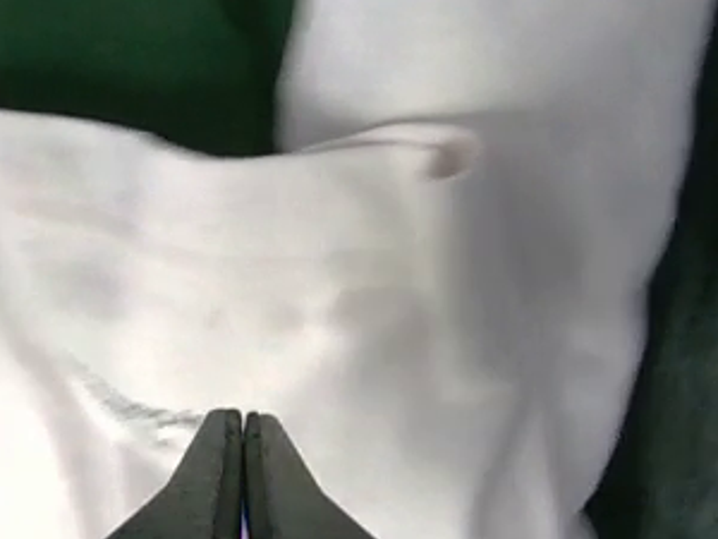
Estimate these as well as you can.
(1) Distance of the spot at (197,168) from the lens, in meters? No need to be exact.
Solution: 0.17 m
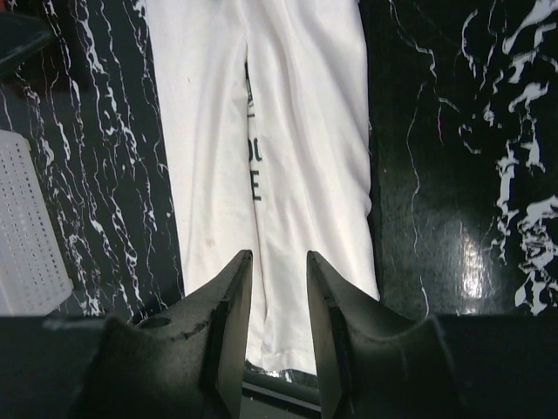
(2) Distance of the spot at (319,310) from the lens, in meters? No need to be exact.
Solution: 0.10 m
